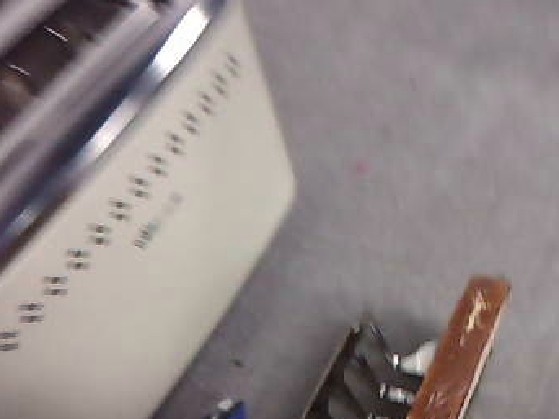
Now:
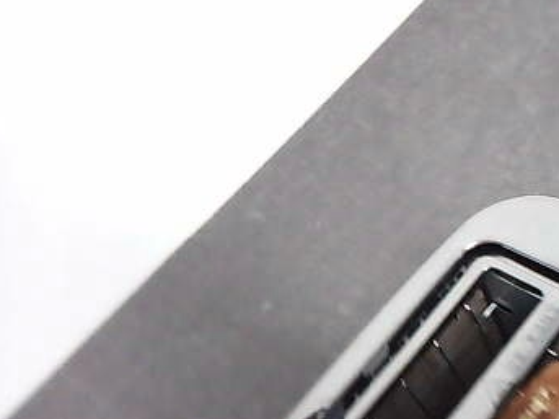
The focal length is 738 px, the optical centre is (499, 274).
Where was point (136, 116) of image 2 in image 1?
out of view
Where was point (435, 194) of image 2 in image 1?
out of view
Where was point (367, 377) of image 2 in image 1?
out of view
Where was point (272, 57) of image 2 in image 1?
out of view
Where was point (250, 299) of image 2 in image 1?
out of view
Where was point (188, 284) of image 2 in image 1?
out of view
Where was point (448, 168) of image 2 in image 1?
out of view
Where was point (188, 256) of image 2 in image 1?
out of view
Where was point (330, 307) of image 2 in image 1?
out of view
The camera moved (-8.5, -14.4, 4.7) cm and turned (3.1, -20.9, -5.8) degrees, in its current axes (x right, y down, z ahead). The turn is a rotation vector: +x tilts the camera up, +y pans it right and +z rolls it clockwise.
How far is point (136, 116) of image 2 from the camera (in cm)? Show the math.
In image 1: out of view, so can't triangulate
Depth ≈ 61.9 cm
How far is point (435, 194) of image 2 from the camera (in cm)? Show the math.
In image 1: out of view, so can't triangulate
Depth ≈ 66.0 cm
